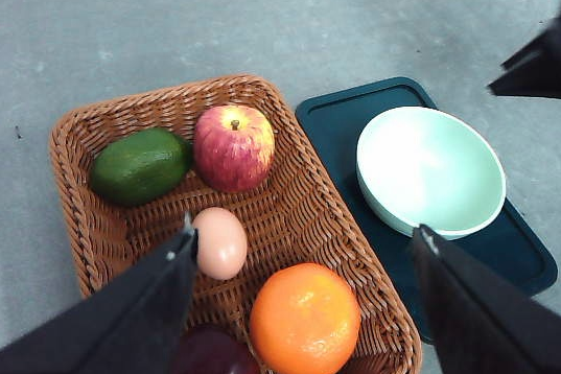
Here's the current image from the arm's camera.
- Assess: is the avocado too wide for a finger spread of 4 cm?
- Yes
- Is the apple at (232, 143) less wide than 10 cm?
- Yes
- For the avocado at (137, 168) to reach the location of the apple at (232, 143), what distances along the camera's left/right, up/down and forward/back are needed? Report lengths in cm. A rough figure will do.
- 7 cm to the right, 2 cm up, 1 cm forward
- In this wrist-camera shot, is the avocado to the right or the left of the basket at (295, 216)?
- Left
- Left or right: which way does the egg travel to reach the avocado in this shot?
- Left
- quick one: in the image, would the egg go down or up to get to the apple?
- Up
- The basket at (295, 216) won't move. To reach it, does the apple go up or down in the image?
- Down
